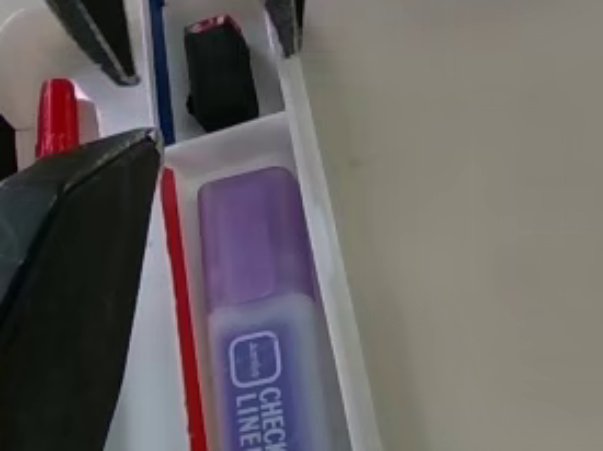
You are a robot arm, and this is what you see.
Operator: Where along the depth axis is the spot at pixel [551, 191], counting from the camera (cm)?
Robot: 21 cm
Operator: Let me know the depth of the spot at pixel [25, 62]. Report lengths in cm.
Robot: 26 cm
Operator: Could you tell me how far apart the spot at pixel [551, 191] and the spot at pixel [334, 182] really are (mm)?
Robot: 56 mm
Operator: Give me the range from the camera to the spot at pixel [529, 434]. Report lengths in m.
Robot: 0.19 m
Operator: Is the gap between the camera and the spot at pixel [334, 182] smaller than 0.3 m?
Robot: Yep
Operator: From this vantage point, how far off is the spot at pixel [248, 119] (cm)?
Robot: 23 cm
